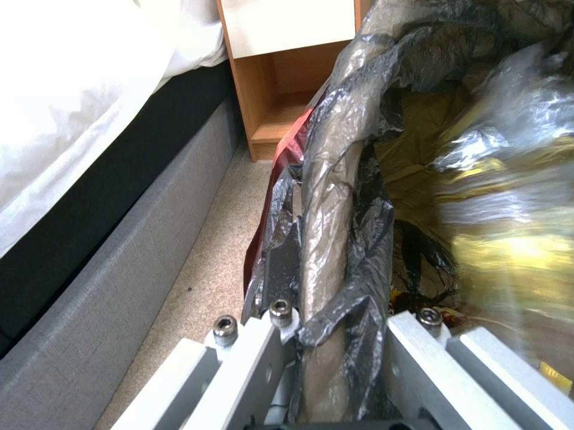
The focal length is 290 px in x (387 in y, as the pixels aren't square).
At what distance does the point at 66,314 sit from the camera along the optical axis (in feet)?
1.457

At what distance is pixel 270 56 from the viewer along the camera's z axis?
40.29 inches

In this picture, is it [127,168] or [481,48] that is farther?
[127,168]

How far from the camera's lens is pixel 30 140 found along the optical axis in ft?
1.130

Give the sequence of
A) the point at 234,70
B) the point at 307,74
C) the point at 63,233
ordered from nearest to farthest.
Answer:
the point at 63,233, the point at 234,70, the point at 307,74

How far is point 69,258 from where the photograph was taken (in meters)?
0.455

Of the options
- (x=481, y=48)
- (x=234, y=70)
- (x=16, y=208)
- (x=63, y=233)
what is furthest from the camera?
(x=234, y=70)

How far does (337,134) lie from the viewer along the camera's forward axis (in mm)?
109

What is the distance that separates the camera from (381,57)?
11.1 centimetres

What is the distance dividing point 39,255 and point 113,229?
0.116m

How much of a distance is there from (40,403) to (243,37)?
2.371ft

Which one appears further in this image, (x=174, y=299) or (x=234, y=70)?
(x=234, y=70)

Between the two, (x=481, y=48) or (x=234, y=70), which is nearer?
(x=481, y=48)

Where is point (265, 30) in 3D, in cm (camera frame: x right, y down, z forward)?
(-5.2, -37.0, 77.4)

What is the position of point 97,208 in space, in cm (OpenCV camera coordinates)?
(-30.7, -1.2, 48.2)

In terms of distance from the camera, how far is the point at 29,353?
414mm

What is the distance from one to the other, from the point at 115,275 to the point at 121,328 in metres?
0.077

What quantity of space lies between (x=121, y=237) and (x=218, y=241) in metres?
0.254

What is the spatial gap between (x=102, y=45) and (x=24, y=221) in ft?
0.666

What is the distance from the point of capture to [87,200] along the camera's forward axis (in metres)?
0.463

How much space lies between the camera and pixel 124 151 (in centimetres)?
50.6

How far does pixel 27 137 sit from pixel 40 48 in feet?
0.281

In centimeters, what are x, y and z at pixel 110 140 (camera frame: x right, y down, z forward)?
(-25.7, -8.6, 43.4)
